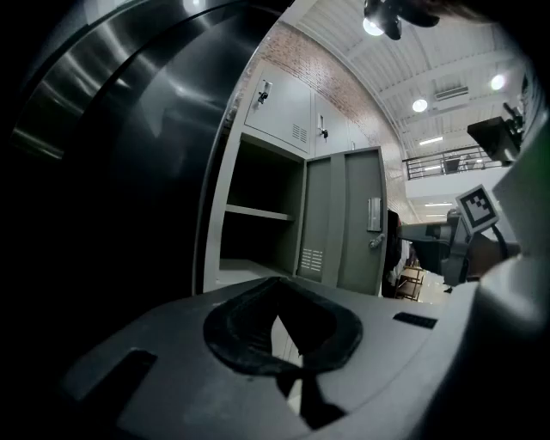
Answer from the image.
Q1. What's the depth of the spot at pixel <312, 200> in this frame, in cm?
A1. It's about 41.4 cm away.

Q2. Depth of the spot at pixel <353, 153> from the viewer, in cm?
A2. Roughly 32.4 cm from the viewpoint.

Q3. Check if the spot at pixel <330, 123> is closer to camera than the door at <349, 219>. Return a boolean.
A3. False

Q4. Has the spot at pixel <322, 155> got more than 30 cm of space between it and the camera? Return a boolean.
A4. True

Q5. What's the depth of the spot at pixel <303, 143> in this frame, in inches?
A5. Around 17.2 in.

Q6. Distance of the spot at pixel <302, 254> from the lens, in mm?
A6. The camera is 411 mm from the spot at pixel <302, 254>.

